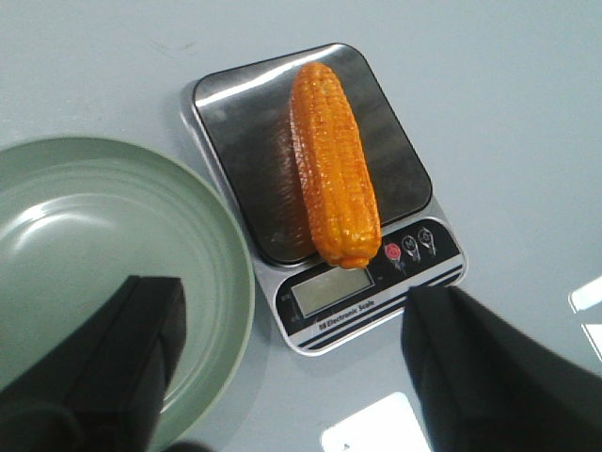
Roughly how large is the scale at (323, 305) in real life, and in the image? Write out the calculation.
Actual span ≈ 19.6 cm
Opposite edges: (267, 61), (384, 320)
Span in pixels = √((384 − 267)² + (320 − 61)²) = 284 px
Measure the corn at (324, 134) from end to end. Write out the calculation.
Actual span ≈ 13.3 cm
Opposite edges: (309, 63), (354, 267)
Span in pixels = √((354 − 309)² + (267 − 63)²) = 209 px
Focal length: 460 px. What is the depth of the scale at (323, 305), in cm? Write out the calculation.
Distance = focal length × actual span / span in pixels = 460 × 19.6 / 284 = 31.7 cm
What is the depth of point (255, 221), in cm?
28.7
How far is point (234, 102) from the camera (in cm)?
31.1
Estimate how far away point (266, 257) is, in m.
0.286
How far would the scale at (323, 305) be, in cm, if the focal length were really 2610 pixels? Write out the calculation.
Distance = focal length × actual span / span in pixels = 2610 × 19.6 / 284 = 180.1 cm
